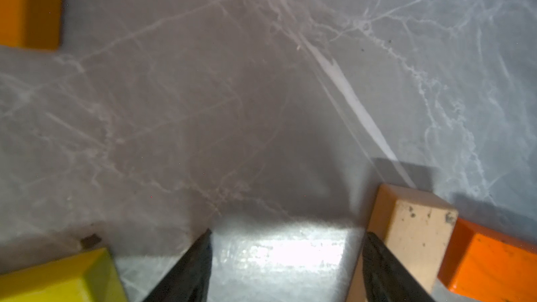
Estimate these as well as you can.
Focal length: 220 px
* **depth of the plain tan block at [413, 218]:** 9.2 centimeters.
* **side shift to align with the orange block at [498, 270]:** Right by 9.3 centimeters.
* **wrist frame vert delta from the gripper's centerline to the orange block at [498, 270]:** Down by 1.4 centimeters.
